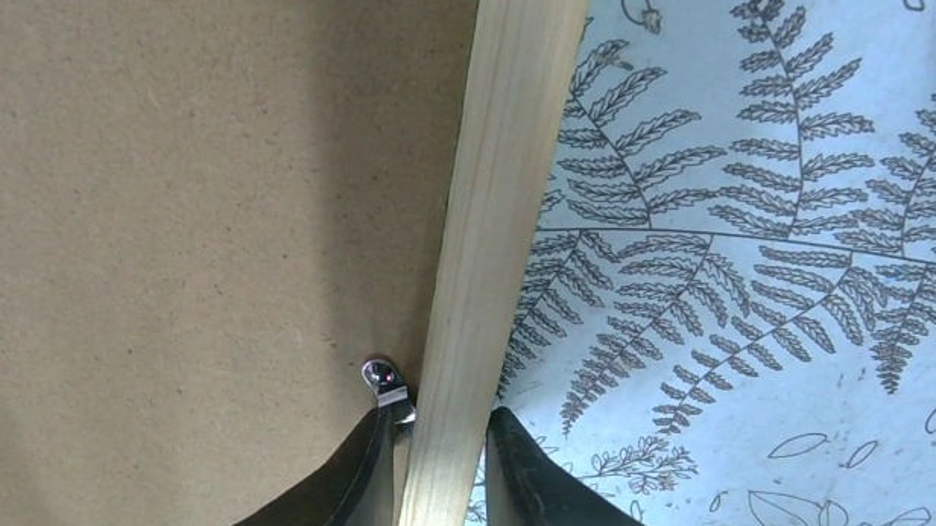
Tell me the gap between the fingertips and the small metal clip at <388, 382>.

About 15 millimetres.

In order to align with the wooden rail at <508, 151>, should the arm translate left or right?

Right.

